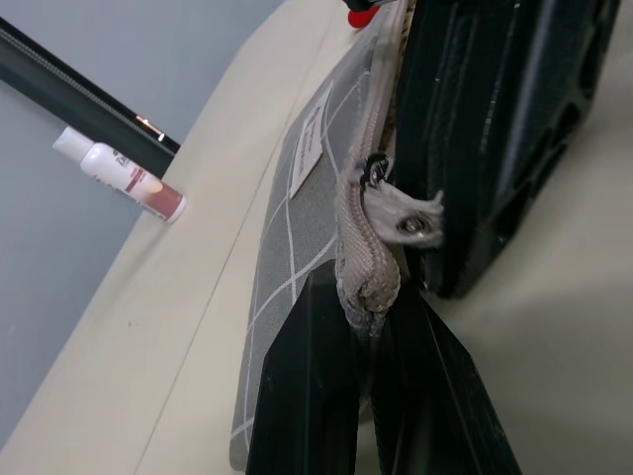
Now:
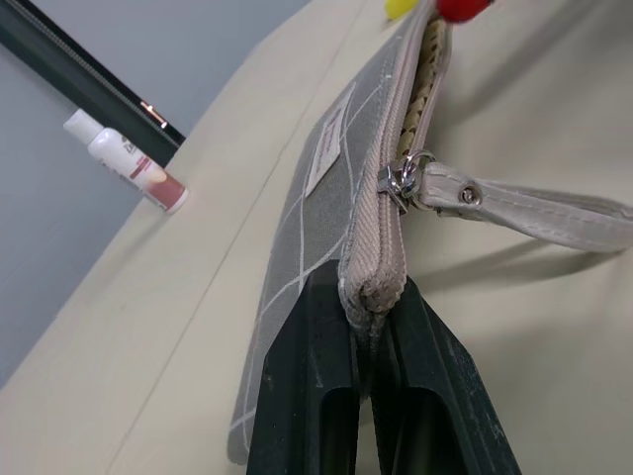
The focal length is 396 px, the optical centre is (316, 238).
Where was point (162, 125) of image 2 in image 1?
[160, 137]
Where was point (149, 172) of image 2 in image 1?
[145, 183]
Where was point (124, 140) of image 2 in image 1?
[115, 153]
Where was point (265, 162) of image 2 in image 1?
[258, 162]
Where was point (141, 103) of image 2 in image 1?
[137, 117]
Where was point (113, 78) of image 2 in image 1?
[102, 94]
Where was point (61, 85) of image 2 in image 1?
[52, 106]
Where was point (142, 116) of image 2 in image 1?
[138, 130]
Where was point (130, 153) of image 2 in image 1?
[123, 166]
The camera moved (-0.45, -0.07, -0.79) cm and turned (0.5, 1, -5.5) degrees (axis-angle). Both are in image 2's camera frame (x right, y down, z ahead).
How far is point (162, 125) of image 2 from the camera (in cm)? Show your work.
Match in image 1: (160, 137)
Lens distortion: small
Corrected for the turn = (160, 137) rotated by (-0.5, -1, 5.5) degrees = (163, 125)
Disparity in x = 163 - 162 = 1 px, too small to triangulate
Depth by eye: about 95.4 cm
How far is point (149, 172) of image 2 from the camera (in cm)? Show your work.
Match in image 1: (145, 183)
Lens distortion: small
Corrected for the turn = (145, 183) rotated by (-0.5, -1, 5.5) degrees = (143, 170)
Disparity in x = 143 - 149 = -6 px, too small to triangulate
Depth by eye: about 44.8 cm
